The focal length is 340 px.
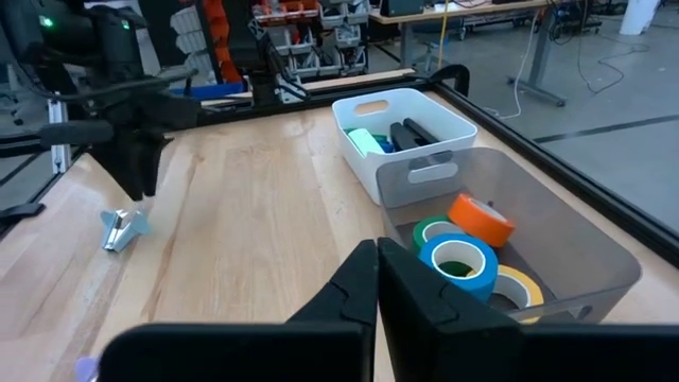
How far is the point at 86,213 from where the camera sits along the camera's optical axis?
476 millimetres

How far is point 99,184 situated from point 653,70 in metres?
4.580

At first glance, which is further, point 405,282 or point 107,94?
point 107,94

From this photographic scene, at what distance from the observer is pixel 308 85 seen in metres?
0.838

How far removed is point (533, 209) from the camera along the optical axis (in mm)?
317

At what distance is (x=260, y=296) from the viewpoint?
1.090 ft

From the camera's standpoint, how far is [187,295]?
0.341 m

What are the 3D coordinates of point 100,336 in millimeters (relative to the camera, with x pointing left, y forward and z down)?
(220, 309, 133)

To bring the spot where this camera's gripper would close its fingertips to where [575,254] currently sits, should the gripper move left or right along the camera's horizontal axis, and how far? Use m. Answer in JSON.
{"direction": "right", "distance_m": 0.180}

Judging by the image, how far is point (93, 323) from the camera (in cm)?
32.1

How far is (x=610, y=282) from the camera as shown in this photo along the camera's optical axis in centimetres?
24.4

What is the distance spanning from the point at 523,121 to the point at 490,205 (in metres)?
2.667

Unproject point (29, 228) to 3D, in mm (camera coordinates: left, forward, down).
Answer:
(424, 459, 50)

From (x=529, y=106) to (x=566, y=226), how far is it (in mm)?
3062

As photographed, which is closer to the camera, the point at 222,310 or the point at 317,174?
the point at 222,310

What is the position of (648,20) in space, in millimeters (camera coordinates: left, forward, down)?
(-3598, 3936, -1994)

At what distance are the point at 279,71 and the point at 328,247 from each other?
1.523 feet

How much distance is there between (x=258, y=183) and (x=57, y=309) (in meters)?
0.268

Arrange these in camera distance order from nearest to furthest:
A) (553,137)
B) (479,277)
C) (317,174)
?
(479,277) → (317,174) → (553,137)

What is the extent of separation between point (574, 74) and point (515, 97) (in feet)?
2.941

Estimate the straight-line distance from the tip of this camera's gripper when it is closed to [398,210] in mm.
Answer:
303

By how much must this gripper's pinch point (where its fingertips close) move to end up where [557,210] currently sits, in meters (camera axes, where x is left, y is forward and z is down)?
(-0.175, 0.180, -0.002)

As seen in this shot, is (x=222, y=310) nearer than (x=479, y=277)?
No

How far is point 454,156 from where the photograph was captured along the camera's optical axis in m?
0.379

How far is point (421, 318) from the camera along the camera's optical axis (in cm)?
6.1

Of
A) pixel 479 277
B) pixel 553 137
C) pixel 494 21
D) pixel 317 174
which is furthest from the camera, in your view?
pixel 494 21

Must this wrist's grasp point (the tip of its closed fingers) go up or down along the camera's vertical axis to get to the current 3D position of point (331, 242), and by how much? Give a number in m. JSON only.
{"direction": "down", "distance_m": 0.039}
